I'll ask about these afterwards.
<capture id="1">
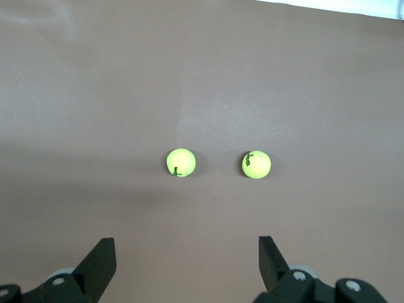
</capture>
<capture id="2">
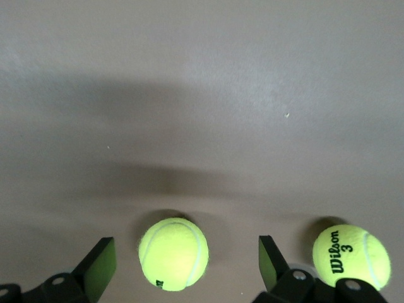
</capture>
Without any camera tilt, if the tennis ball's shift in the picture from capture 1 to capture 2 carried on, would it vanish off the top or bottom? Bottom
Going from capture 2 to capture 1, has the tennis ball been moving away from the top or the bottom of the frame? The bottom
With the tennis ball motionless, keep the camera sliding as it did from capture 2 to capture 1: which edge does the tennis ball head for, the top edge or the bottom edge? The top edge
